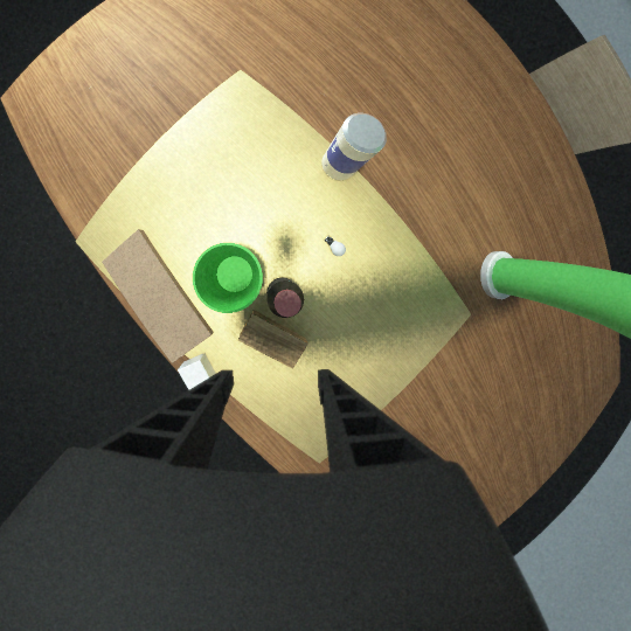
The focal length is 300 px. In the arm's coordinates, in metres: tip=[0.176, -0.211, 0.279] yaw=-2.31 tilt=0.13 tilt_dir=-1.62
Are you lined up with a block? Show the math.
Block: pixel (272, 339)
Going straight down, the gripper lands at: (268, 304)
Offset right in the image: about 0.005 m
Offset up in the image: about -0.058 m
Image right, in the arm's axes = (cos(yaw), sin(yaw)) = (cos(-2.31), sin(-2.31)) = (-0.674, -0.739)
Image up, in the arm's axes = (-sin(yaw), cos(yaw)) = (0.739, -0.674)
Move = offset right * image right + offset up * image up = 0.005 * (-0.674, -0.739) + (-0.058) * (0.739, -0.674) = (-0.046, 0.035) m
Goal = tip + move = (0.176, -0.211) + (-0.046, 0.035) = (0.130, -0.176) m
Length of the move = sqrt((-0.046)^2 + 0.035^2) = 0.058 m
Lined up (within 0.02 m)? 0.058 >= 0.02, so no
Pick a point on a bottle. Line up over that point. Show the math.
Bottle: pixel (284, 298)
Going straight down, the gripper lands at: (268, 304)
Offset right in the image: about 0.018 m
Offset up in the image: about 0.011 m
Image right, in the arm's axes = (cos(yaw), sin(yaw)) = (cos(-2.31), sin(-2.31)) = (-0.674, -0.739)
Image up, in the arm's axes = (-sin(yaw), cos(yaw)) = (0.739, -0.674)
Move = offset right * image right + offset up * image up = 0.018 * (-0.674, -0.739) + 0.011 * (0.739, -0.674) = (-0.004, -0.021) m
Goal = tip + move = (0.176, -0.211) + (-0.004, -0.021) = (0.172, -0.232) m
Length of the move = sqrt((-0.004)^2 + (-0.021)^2) = 0.021 m
Lined up to begin with (within 0.02 m)? 0.021 >= 0.02, so no
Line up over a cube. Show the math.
Cube: pixel (195, 371)
Going straight down, the gripper lands at: (268, 304)
Offset right in the image: about -0.109 m
Offset up in the image: about -0.100 m
Image right, in the arm's axes = (cos(yaw), sin(yaw)) = (cos(-2.31), sin(-2.31)) = (-0.674, -0.739)
Image up, in the arm's axes = (-sin(yaw), cos(yaw)) = (0.739, -0.674)
Move = offset right * image right + offset up * image up = -0.109 * (-0.674, -0.739) + (-0.100) * (0.739, -0.674) = (0.000, 0.148) m
Goal = tip + move = (0.176, -0.211) + (0.000, 0.148) = (0.176, -0.063) m
Length of the move = sqrt(0.000^2 + 0.148^2) = 0.148 m
Lined up to begin with (within 0.02 m)? 0.148 >= 0.02, so no
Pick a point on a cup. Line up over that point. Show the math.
Cup: pixel (227, 277)
Going straight down, the gripper lands at: (268, 304)
Offset right in the image: about -0.058 m
Offset up in the image: about 0.031 m
Image right, in the arm's axes = (cos(yaw), sin(yaw)) = (cos(-2.31), sin(-2.31)) = (-0.674, -0.739)
Image up, in the arm's axes = (-sin(yaw), cos(yaw)) = (0.739, -0.674)
Move = offset right * image right + offset up * image up = -0.058 * (-0.674, -0.739) + 0.031 * (0.739, -0.674) = (0.062, 0.022) m
Goal = tip + move = (0.176, -0.211) + (0.062, 0.022) = (0.238, -0.189) m
Length of the move = sqrt(0.062^2 + 0.022^2) = 0.066 m
Lined up to begin with (within 0.02 m)? 0.066 >= 0.02, so no
